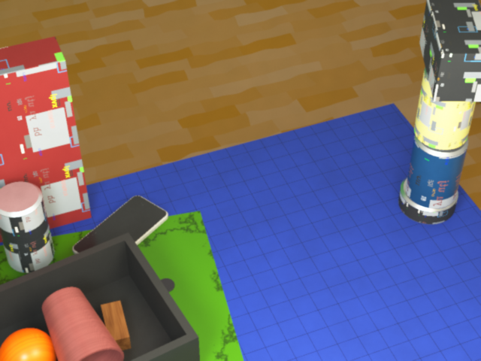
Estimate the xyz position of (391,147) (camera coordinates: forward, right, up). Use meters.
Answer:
(1.476, 0.244, 0.053)

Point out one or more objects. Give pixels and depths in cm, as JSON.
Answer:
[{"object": "can", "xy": [434, 174], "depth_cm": 127.8}]

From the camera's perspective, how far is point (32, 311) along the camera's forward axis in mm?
1224

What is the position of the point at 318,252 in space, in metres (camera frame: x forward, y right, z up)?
(1.316, 0.112, -0.103)

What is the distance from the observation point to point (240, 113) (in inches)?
109.03

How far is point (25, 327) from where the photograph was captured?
121.7 cm

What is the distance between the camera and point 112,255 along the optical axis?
1.24 metres

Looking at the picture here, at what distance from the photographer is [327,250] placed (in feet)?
4.33

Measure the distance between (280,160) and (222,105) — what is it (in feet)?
4.47

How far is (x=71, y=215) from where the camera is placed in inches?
52.96

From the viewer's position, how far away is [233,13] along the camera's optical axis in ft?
10.34

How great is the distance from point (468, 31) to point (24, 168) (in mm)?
613

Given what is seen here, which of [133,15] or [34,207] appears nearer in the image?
[34,207]

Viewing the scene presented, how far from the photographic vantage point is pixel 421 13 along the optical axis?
10.339 ft

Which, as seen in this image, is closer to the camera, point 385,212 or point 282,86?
point 385,212

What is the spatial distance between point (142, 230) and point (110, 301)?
0.431 feet

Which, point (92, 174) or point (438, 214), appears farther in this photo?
point (92, 174)

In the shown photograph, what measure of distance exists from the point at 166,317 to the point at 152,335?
45 millimetres
